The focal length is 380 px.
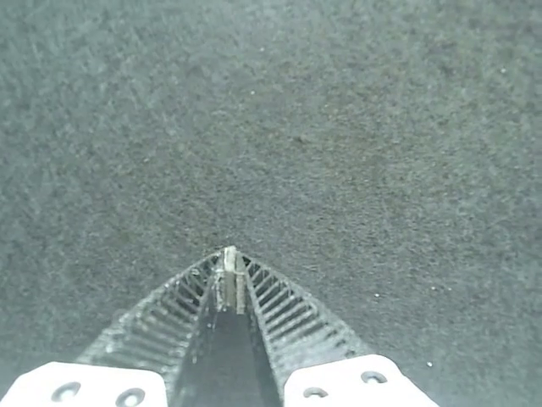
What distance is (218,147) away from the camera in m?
0.122

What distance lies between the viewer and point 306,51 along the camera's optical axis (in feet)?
0.394

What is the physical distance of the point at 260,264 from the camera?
4.36 inches

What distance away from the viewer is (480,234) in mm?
120

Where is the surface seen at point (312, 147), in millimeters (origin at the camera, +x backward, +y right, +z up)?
(-121, 15, 16)

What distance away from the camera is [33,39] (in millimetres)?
126

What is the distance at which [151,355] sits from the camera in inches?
3.20

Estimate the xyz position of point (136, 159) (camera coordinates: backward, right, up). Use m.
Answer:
(-0.123, -0.041, 0.013)

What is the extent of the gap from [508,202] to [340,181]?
5.2cm

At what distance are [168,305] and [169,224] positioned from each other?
3.3cm

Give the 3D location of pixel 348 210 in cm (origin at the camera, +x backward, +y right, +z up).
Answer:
(-12.1, 2.7, -0.4)

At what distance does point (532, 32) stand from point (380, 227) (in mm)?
76

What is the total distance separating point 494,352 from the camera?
0.394ft

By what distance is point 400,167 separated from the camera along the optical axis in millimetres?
120

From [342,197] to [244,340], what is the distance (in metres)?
0.055

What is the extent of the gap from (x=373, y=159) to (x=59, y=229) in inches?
4.04

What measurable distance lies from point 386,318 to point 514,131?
70 mm

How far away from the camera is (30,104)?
12.6cm
